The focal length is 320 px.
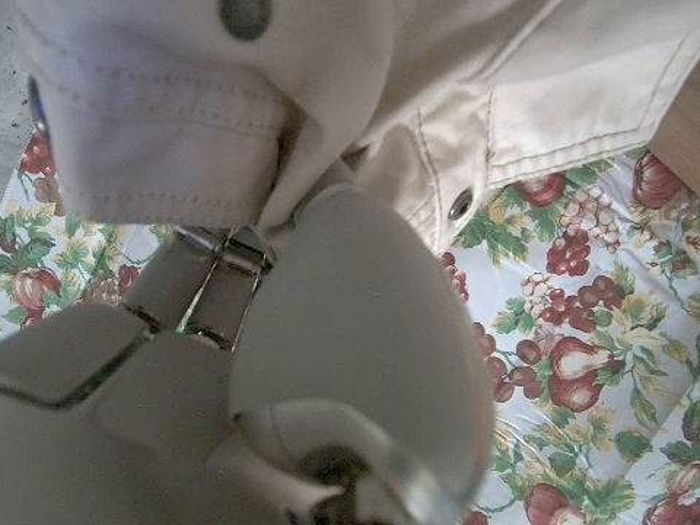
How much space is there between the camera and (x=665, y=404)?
0.457 meters

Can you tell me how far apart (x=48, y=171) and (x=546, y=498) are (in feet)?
2.473

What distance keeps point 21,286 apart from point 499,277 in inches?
25.46

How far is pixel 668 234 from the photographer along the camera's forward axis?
45.8 cm

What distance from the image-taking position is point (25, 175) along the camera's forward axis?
36.1 cm

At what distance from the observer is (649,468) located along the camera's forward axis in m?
0.450

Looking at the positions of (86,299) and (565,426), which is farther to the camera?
(565,426)

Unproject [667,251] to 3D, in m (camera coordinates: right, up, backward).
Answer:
(0.382, 0.011, -0.461)

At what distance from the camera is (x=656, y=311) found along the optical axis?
47.4cm

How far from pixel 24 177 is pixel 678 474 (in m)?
0.892

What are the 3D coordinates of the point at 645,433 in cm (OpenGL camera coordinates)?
(35.8, -19.7, -45.4)

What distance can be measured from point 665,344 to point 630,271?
9.8cm

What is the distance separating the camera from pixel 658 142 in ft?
1.371

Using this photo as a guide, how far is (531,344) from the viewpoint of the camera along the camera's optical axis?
1.536 feet

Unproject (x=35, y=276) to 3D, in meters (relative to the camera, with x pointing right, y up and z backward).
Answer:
(-0.441, -0.018, -0.394)

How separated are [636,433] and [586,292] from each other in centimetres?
17.0

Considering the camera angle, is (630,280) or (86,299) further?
(630,280)

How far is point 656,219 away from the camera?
0.452 meters

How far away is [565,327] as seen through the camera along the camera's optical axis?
0.469 meters

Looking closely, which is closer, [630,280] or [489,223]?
[489,223]

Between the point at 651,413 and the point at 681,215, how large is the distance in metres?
0.227
